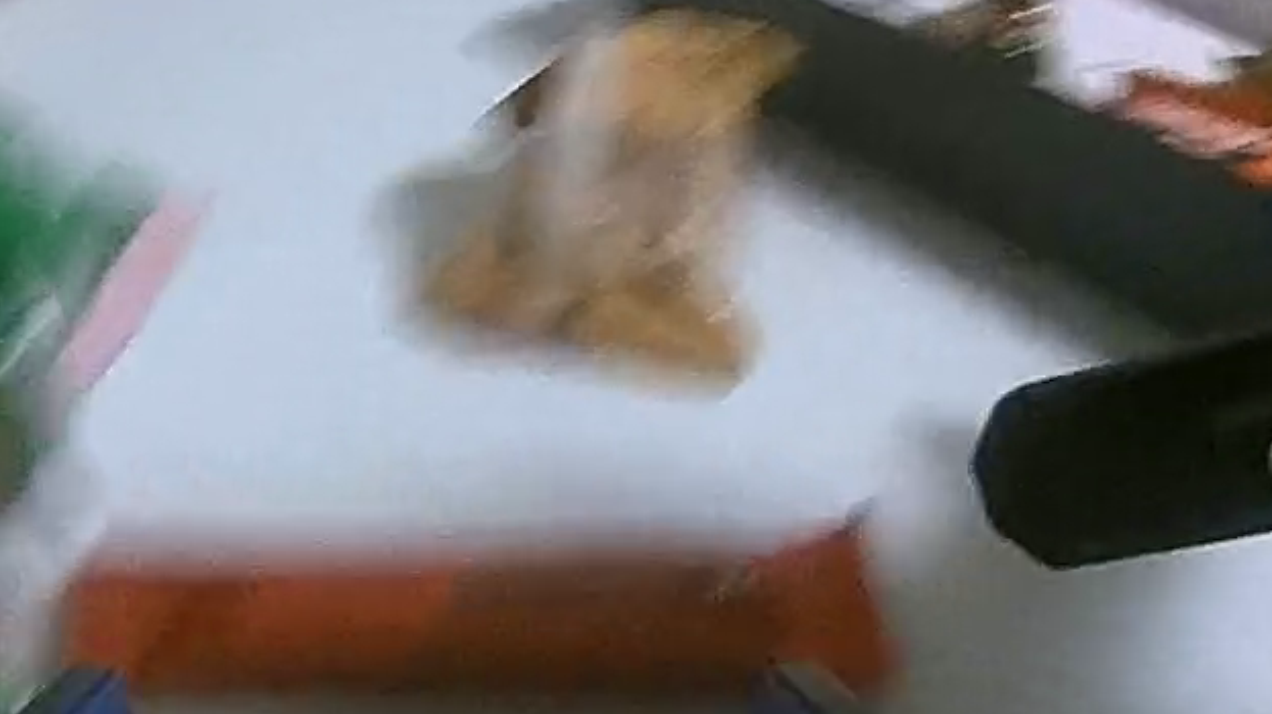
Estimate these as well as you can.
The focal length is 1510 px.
The dark box at pixel (995, 151) lies, in relation to the orange bar, on the right side of it in the image.
Looking at the image, the orange bar is positioned relative to the dark box at pixel (995, 151) in this vertical direction: down.
